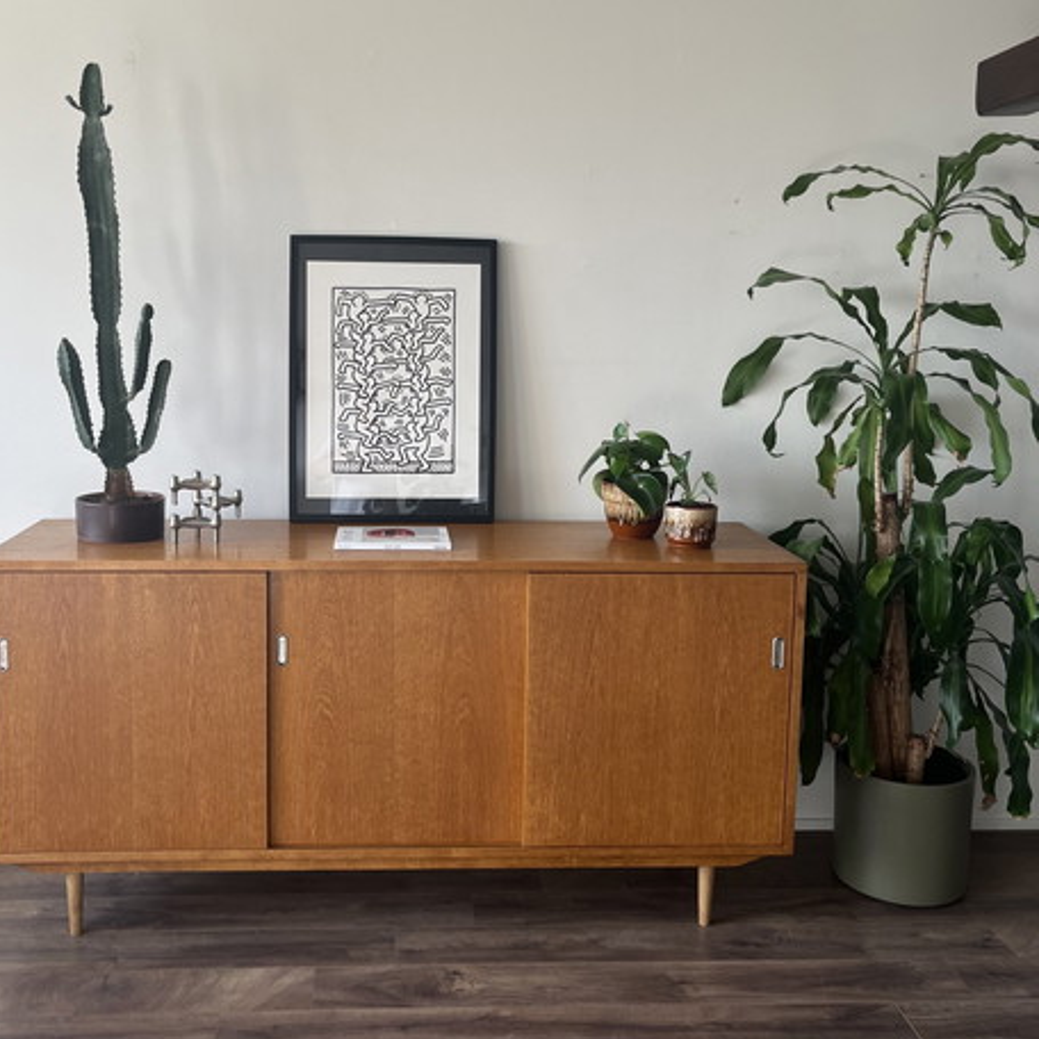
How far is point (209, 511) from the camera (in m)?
2.56
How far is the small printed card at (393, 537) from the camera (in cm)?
257.0
